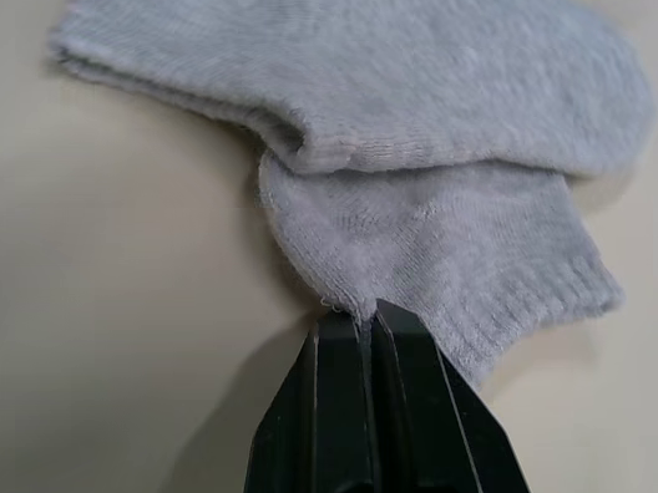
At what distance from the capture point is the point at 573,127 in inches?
5.56

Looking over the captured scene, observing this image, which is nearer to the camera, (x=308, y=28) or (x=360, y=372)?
(x=360, y=372)

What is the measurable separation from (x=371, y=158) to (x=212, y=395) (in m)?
0.057

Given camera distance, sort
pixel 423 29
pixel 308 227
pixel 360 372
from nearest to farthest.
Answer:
pixel 360 372 → pixel 308 227 → pixel 423 29

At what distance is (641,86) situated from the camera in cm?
15.8

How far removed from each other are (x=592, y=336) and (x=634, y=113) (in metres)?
0.076

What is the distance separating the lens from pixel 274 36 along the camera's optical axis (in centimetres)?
11.6

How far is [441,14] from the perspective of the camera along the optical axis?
0.143m

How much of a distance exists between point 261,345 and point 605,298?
0.265 feet

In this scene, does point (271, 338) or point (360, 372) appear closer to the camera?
point (360, 372)

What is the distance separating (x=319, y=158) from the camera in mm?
99

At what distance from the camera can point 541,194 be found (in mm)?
133

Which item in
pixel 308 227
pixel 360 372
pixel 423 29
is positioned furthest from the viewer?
pixel 423 29

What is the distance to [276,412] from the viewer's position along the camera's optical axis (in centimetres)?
6.7

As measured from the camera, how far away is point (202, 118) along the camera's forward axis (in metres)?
0.120

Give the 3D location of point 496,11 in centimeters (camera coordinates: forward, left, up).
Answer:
(15.0, -5.1, 7.1)

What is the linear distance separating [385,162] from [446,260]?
0.025 m

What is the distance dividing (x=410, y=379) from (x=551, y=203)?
85mm

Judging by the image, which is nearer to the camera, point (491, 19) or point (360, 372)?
point (360, 372)

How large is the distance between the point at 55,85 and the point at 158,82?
26mm

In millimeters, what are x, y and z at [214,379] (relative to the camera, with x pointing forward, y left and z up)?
(95, 22, -26)

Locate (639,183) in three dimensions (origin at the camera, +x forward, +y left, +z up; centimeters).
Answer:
(16.6, -10.6, 2.1)

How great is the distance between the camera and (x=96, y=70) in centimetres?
10.7
